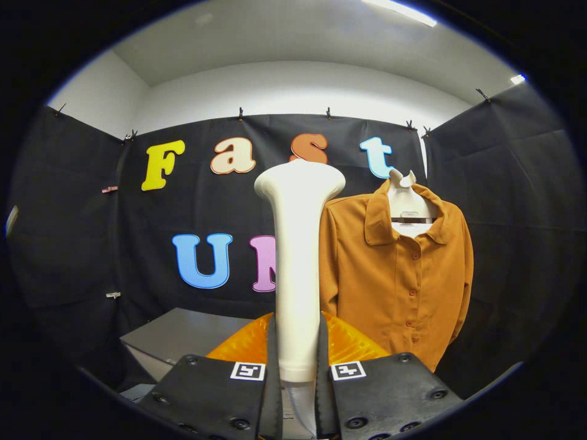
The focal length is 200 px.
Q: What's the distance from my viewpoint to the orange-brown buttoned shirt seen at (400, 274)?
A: about 384 millimetres
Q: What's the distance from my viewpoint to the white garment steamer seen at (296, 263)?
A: about 129 millimetres
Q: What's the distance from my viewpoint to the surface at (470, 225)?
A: about 689 millimetres
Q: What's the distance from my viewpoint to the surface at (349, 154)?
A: about 1004 millimetres
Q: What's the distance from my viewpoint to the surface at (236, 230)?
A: about 916 millimetres
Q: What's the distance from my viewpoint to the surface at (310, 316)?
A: about 111 millimetres
